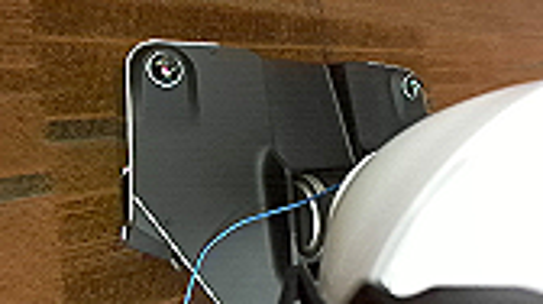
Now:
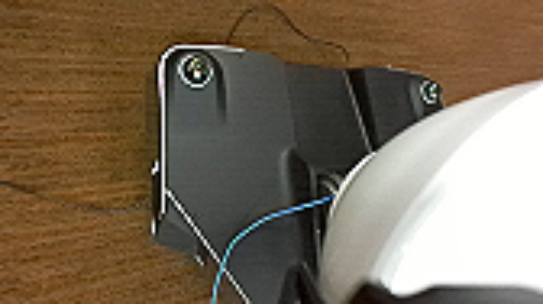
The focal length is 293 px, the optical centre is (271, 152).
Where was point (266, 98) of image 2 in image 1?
[241, 97]
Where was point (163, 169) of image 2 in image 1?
[130, 174]
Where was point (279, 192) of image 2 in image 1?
[255, 195]
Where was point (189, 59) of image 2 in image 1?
[157, 57]
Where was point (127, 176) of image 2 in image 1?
[100, 178]
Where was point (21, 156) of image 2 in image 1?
out of view
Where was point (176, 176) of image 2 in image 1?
[144, 180]
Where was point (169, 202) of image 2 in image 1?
[137, 208]
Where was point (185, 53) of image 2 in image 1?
[154, 50]
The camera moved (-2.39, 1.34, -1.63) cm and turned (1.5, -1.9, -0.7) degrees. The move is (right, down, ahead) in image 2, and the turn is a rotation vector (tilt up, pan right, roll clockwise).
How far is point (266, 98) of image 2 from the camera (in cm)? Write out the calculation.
Match in image 1: (241, 97)
Lens distortion: small
Without the rotation = (241, 97) rotated by (-1.5, 1.9, 0.7) degrees = (252, 105)
Parallax in x = 252 − 266 = -14 px
Pixels from centre = 252 − 271 = -19 px
Depth = (focal length × move right − pixels from centre × move ahead) ÷ parallax = (293 × (-2.39) − (-19) × (-1.63)) ÷ (-14) = (-700.27 − 30.97) ÷ (-14) = -731.24 ÷ (-14) = 52.2 cm
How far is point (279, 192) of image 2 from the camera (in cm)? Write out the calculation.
Match in image 1: (255, 195)
Lens distortion: small
Without the rotation = (255, 195) rotated by (-1.5, 1.9, 0.7) degrees = (264, 203)
Parallax in x = 264 − 279 = -15 px
Pixels from centre = 264 − 271 = -7 px
Depth = (focal length × move right − pixels from centre × move ahead) ÷ parallax = (293 × (-2.39) − (-7) × (-1.63)) ÷ (-15) = (-700.27 − 11.41) ÷ (-15) = -711.68 ÷ (-15) = 47.4 cm
